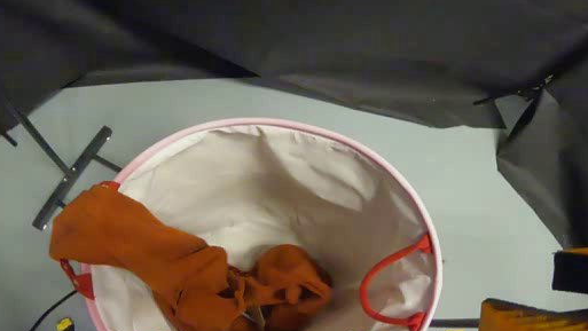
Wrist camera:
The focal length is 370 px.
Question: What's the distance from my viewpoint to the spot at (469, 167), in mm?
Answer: The spot at (469, 167) sits about 1069 mm away.

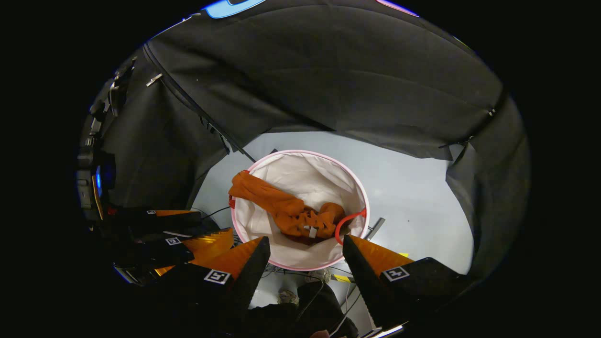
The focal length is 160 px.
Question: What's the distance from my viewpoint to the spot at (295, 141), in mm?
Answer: The spot at (295, 141) sits about 1020 mm away.

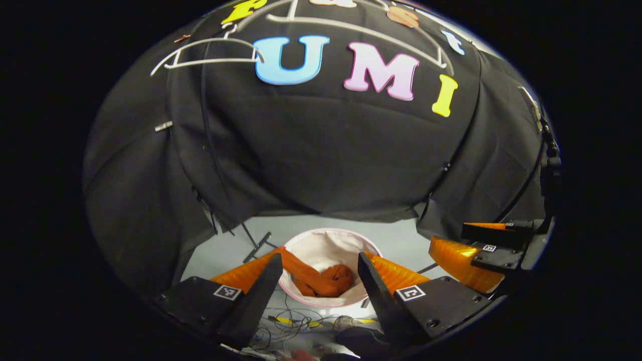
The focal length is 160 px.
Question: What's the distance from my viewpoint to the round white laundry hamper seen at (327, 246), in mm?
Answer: The round white laundry hamper seen at (327, 246) sits about 587 mm away.

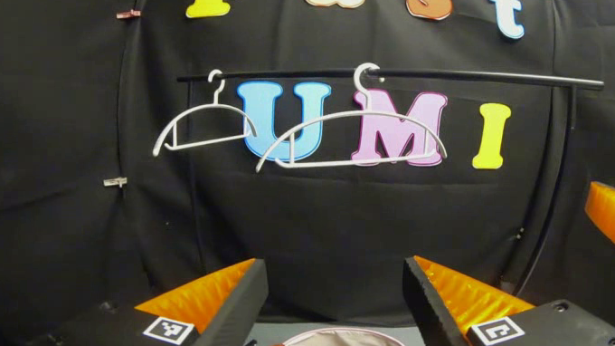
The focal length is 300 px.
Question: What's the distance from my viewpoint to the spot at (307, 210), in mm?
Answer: The spot at (307, 210) sits about 1071 mm away.

